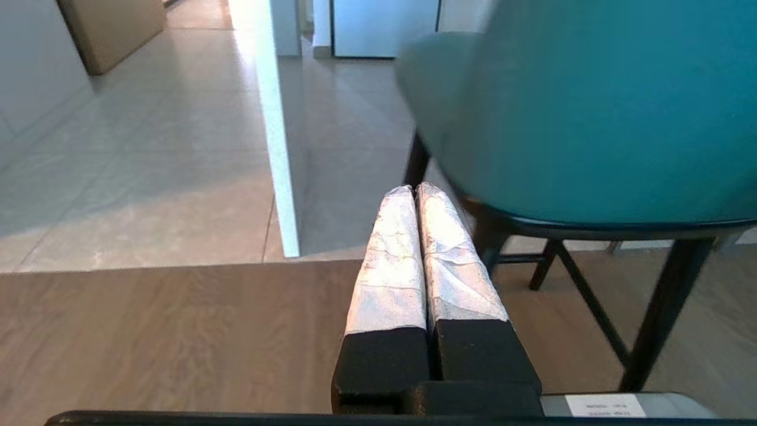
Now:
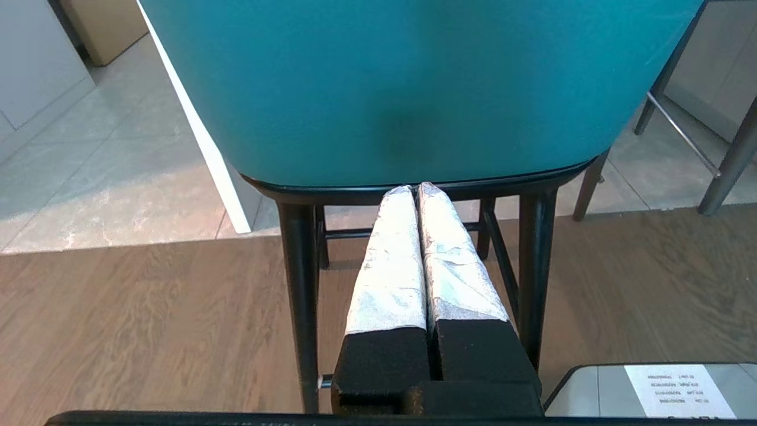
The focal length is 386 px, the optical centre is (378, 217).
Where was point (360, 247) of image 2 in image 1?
hidden
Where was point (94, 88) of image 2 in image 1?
[94, 97]
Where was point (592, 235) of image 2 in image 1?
[627, 269]
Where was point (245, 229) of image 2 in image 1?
[293, 253]
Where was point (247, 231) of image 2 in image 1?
[296, 255]
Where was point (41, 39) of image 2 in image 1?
[48, 42]
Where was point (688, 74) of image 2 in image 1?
hidden
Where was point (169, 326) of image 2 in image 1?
[230, 355]
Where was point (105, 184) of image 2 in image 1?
[127, 199]
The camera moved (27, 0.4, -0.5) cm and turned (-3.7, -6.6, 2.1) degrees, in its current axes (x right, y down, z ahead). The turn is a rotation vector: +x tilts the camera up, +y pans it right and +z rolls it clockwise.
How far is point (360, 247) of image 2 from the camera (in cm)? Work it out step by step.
In image 1: hidden, so can't triangulate
Depth by eye: about 104.7 cm
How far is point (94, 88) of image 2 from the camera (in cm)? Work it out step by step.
In image 1: (94, 97)
Lens distortion: small
With the camera's turn undone = (94, 97) rotated by (3.7, 6.6, -2.1) degrees = (148, 88)
Parallax in x = 148 - 94 = 54 px
Pixels from centre = 148 - 378 = -230 px
Depth = (focal length * move right - pixels from centre * move ahead) / parallax = (386 * 27 - (-230) * (-0.5)) / 54 = (10422 - 115) / 54 = 10307 / 54 = 190.9 cm
